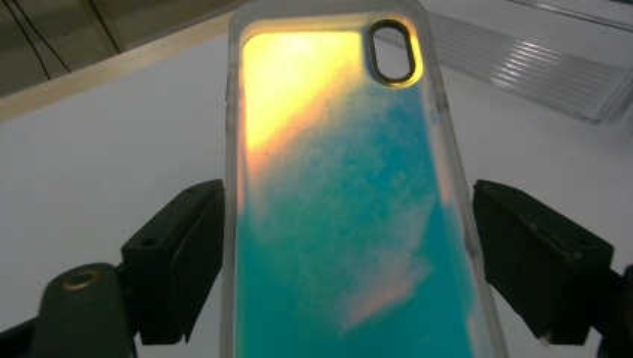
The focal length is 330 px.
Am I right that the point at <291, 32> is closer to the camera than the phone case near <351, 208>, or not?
No
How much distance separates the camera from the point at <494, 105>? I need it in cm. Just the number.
27.7
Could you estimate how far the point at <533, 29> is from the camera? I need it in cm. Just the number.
35.5
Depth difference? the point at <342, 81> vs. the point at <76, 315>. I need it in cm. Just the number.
4.6
